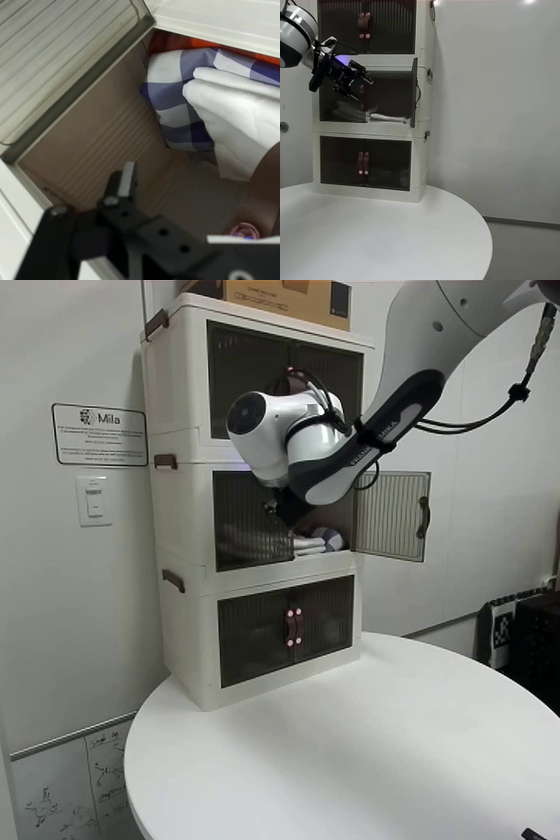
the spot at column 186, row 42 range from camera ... 12.9 inches
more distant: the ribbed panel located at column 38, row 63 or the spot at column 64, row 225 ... The ribbed panel located at column 38, row 63
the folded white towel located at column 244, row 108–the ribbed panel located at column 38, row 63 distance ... 7.6 inches
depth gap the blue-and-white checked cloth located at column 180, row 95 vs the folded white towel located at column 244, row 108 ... 3.4 inches
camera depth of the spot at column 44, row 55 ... 10.7 inches
